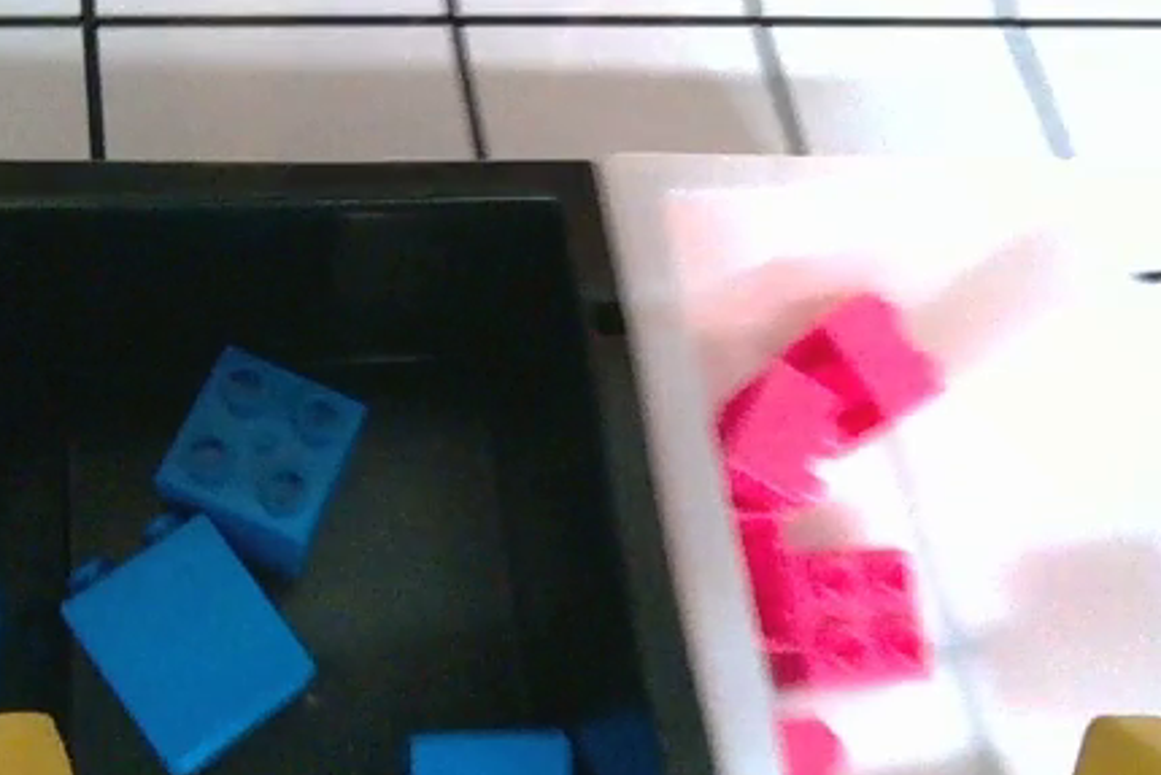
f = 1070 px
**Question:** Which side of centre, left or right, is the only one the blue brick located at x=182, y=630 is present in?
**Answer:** Left

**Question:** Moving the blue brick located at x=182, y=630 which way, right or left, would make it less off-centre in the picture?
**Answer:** Right

